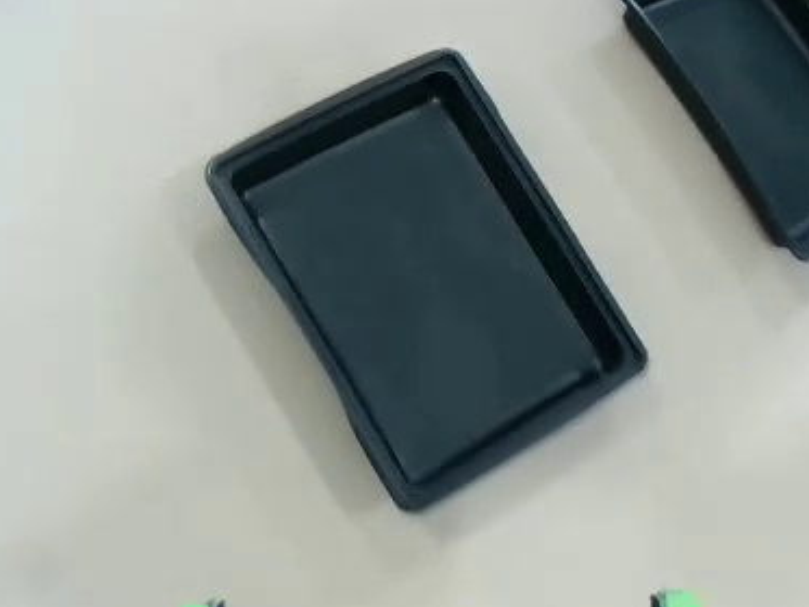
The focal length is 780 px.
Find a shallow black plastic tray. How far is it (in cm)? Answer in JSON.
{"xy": [463, 324], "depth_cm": 38.2}
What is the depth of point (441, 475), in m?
0.351
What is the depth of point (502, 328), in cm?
38.5
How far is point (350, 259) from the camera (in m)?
0.377
